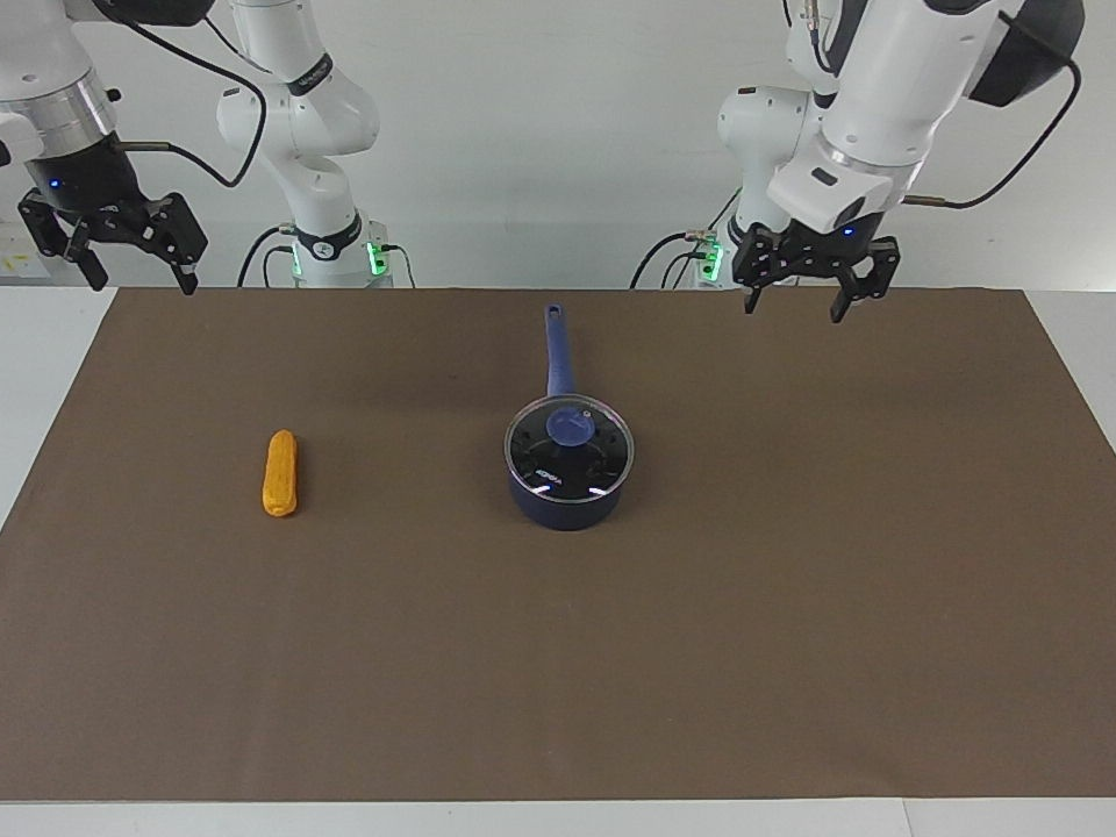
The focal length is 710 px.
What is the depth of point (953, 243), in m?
2.008
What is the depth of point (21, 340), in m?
1.155
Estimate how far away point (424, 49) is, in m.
1.540
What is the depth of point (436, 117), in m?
1.669
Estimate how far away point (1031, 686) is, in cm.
85.6
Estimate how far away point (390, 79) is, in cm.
159.7
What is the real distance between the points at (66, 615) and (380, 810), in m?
0.468
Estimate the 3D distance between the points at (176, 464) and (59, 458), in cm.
16.7
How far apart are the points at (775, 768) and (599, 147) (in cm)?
142.6
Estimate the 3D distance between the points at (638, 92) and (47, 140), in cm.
135.5
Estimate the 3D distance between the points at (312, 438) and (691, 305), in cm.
66.3
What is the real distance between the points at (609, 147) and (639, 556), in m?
1.166
